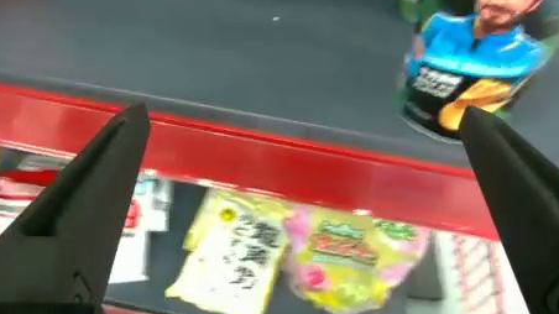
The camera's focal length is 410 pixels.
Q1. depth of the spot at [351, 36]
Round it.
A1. approx. 30 cm

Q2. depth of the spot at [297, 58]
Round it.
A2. approx. 27 cm

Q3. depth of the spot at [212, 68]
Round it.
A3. approx. 26 cm

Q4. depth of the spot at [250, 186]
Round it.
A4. approx. 25 cm

